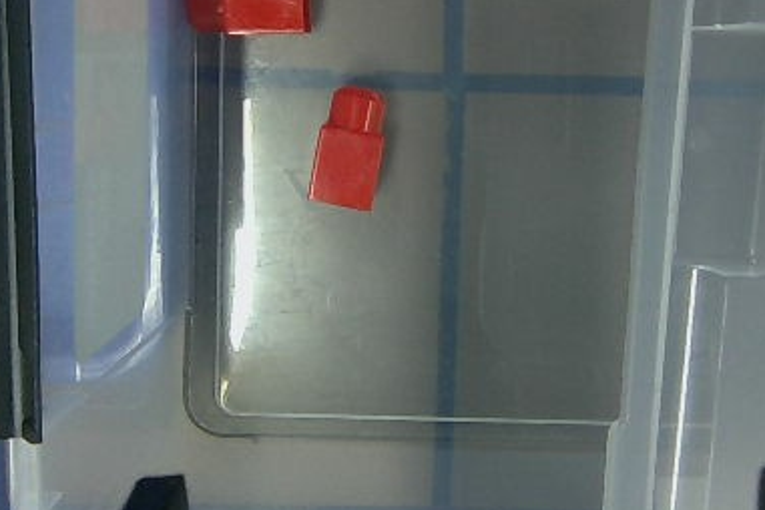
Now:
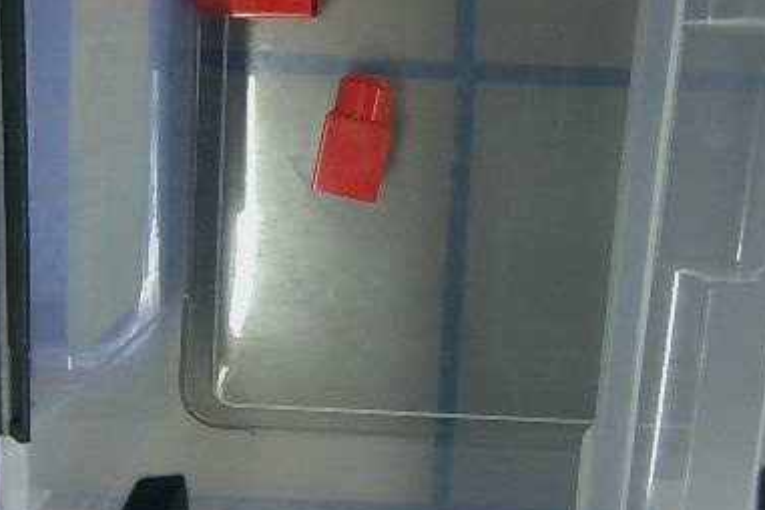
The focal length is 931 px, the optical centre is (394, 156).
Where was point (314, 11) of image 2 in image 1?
[307, 27]
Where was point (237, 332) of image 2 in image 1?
[238, 343]
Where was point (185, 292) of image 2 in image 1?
[187, 304]
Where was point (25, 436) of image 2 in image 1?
[37, 437]
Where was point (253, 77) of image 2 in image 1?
[249, 92]
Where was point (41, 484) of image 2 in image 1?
[52, 487]
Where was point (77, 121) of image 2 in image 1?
[81, 135]
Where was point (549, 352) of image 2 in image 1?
[543, 354]
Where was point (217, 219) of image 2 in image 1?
[217, 233]
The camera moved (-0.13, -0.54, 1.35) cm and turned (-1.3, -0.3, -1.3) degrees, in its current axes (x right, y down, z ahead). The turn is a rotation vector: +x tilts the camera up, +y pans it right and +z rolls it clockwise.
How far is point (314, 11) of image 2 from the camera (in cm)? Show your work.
Match in image 1: (307, 27)
Lens distortion: small
With the camera's turn undone = (307, 27) rotated by (1.3, 0.3, 1.3) degrees = (315, 4)
Disparity in y = 4 - 11 = -7 px, too small to triangulate
Estimated depth: about 43.5 cm
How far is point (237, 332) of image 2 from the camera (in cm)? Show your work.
Match in image 1: (238, 343)
Lens distortion: small
With the camera's turn undone = (238, 343) rotated by (1.3, 0.3, 1.3) degrees = (240, 317)
Disparity in y = 317 - 332 = -15 px
Pixels from centre = 317 - 156 = 161 px
Depth = (focal length * move down - pixels from centre * move ahead) / disparity = (931 * (-0.54) - 161 * 1.35) / (-15) = (-502.74 - 217.35) / (-15) = -720.09 / (-15) = 48.0 cm
